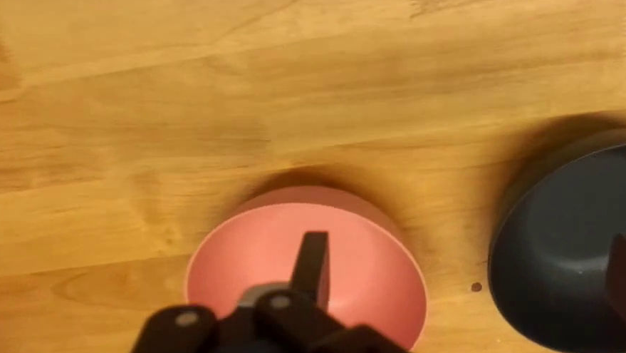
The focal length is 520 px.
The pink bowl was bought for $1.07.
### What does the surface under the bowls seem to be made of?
Wood

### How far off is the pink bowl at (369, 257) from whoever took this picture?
16.2 in.

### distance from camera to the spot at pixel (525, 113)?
13.7 in.

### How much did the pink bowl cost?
$1.07

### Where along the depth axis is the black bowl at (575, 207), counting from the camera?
14.4 in.

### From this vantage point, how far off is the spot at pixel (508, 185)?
14.7 in.

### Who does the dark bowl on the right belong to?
Can't tell from the photo

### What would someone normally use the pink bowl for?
It is normally used for holding or serving food.

